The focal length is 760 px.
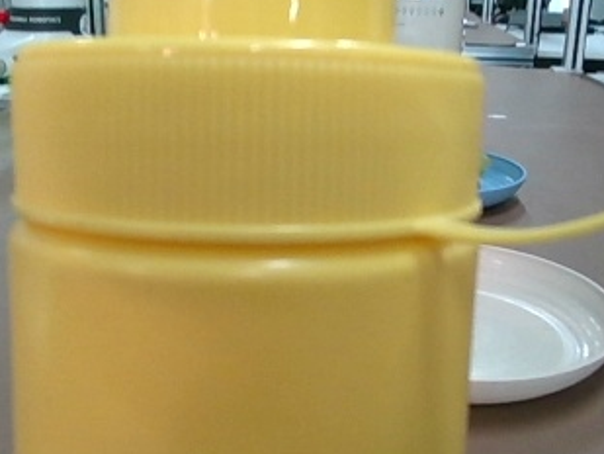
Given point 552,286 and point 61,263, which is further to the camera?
point 552,286

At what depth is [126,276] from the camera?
8.1 centimetres

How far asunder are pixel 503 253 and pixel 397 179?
1.484 feet

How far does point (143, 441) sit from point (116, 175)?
29 millimetres

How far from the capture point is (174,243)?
0.265 ft

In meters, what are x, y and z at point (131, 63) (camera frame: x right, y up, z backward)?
(-0.018, 0.017, -0.079)

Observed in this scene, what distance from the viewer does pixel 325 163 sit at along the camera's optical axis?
8.1cm

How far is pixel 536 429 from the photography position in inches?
14.05

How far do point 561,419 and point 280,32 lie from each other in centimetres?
32.7

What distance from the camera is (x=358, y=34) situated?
91 mm

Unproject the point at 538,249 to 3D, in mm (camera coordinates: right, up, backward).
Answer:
(187, -18, -596)

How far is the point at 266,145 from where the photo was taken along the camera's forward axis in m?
0.08

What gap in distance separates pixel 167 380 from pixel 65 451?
17 mm

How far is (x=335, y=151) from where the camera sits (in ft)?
0.27

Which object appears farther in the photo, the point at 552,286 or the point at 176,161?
the point at 552,286

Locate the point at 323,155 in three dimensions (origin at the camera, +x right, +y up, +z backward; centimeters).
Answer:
(0.2, 0.8, -8.1)

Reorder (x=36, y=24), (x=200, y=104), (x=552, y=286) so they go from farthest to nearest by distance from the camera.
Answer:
(x=36, y=24) → (x=552, y=286) → (x=200, y=104)

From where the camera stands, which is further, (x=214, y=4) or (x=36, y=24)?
(x=36, y=24)

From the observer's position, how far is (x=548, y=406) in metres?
0.38

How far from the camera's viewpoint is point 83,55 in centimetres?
8.0

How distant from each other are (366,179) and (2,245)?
56.2cm

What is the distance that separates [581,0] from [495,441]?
174.8cm

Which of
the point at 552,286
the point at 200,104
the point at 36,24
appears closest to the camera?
the point at 200,104
